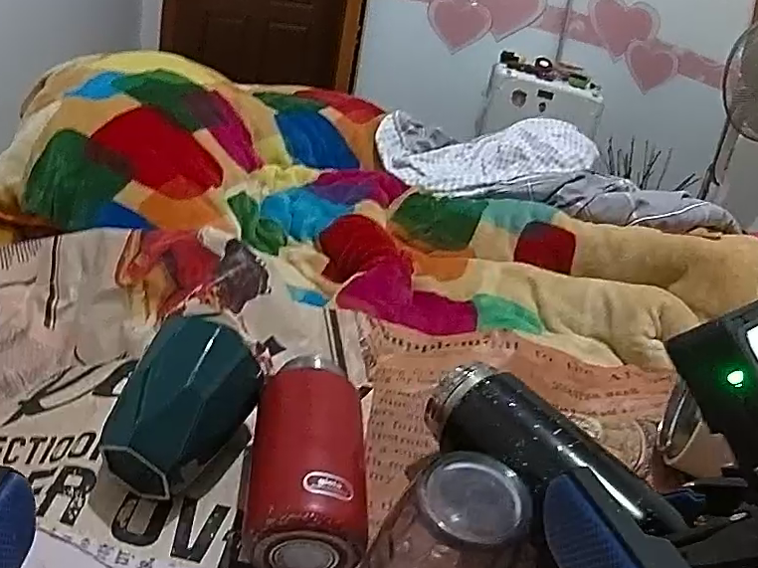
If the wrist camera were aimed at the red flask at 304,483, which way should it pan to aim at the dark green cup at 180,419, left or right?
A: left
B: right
A
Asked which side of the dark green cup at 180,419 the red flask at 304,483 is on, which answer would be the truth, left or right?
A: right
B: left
A
